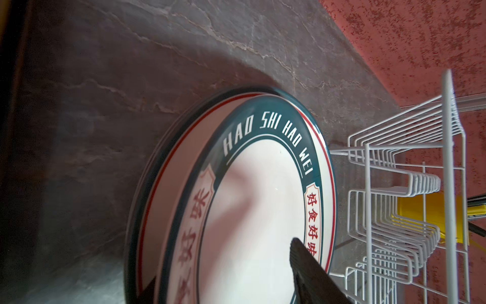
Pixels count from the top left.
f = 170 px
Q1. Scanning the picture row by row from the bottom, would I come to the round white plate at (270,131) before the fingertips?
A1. no

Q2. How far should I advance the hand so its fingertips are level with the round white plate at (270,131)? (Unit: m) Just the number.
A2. 0.066

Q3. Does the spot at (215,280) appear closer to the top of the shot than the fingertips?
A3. no

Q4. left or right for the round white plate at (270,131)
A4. right

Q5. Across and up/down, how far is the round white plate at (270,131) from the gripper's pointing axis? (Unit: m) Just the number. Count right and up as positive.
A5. [0.025, 0.040]

